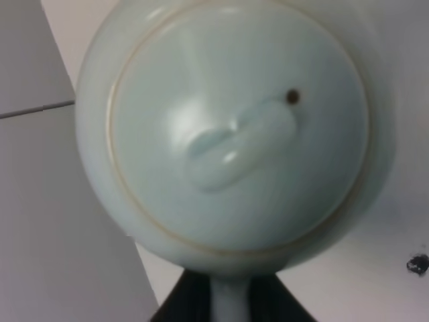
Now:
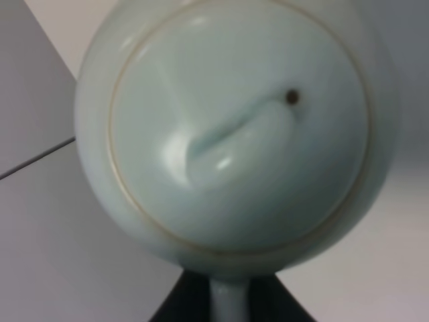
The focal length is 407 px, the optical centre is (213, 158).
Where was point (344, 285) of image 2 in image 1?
[300, 279]
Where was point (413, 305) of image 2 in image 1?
[369, 302]
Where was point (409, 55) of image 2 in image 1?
[420, 34]
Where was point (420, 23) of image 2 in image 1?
out of view
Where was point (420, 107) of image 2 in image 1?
[419, 87]
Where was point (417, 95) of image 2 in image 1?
[419, 75]
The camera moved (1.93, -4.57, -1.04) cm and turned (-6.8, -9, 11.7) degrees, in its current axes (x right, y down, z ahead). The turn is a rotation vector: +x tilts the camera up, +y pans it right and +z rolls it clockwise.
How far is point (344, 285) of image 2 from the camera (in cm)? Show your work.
Match in image 1: (300, 279)
Lens distortion: small
Without the rotation = (300, 279) rotated by (6.8, 9, -11.7) degrees = (385, 206)
Shift in y = 206 - 285 = -79 px
Pixels from centre = 206 - 158 = 48 px
Depth = (focal length * move down - pixels from centre * move ahead) / shift = (407 * (-4.57) - 48 * (-1.04)) / (-79) = (-1859.99 - (-49.92)) / (-79) = -1810.07 / (-79) = 22.9 cm
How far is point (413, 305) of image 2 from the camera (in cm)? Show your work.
Match in image 1: (369, 302)
Lens distortion: small
Without the rotation = (369, 302) rotated by (6.8, 9, -11.7) degrees = (464, 217)
Shift in y = 217 - 305 = -88 px
Pixels from centre = 217 - 158 = 59 px
Depth = (focal length * move down - pixels from centre * move ahead) / shift = (407 * (-4.57) - 59 * (-1.04)) / (-88) = (-1859.99 - (-61.36)) / (-88) = -1798.63 / (-88) = 20.4 cm
